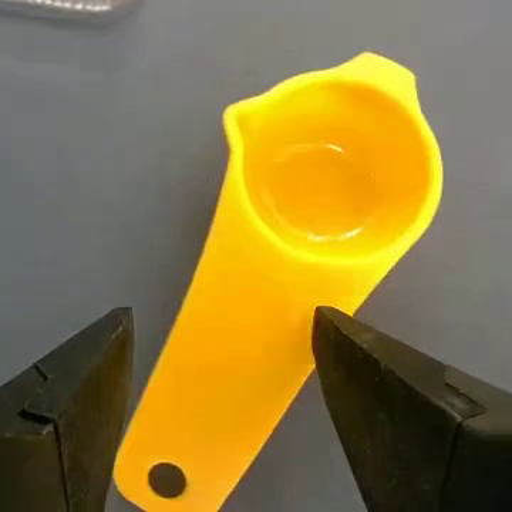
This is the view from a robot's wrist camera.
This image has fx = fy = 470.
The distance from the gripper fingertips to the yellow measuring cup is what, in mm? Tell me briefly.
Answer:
48 millimeters, roughly.
